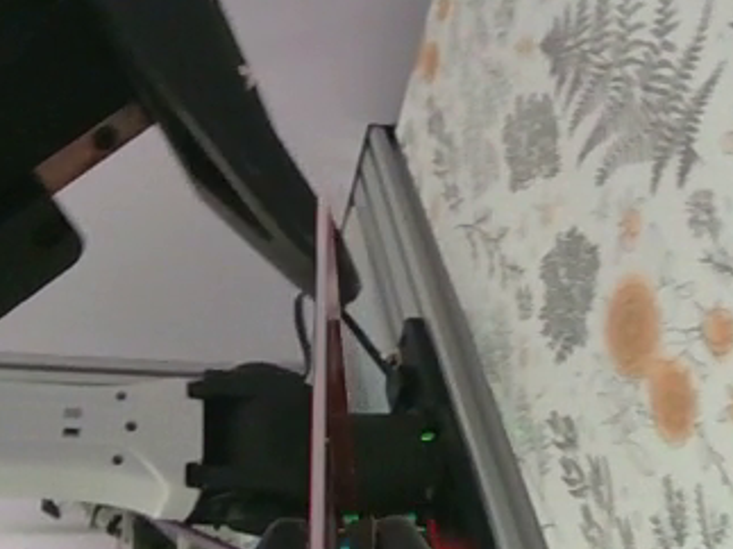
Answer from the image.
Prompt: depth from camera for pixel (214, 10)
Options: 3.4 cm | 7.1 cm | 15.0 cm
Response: 15.0 cm

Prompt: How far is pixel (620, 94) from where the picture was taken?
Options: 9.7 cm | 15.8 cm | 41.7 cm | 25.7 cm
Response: 41.7 cm

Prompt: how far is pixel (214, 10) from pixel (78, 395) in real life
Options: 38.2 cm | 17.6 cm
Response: 38.2 cm

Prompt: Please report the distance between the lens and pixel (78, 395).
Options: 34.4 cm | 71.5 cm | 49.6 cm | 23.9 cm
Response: 49.6 cm

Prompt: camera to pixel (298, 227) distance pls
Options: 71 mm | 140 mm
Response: 140 mm

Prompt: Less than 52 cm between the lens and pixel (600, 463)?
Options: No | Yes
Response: Yes

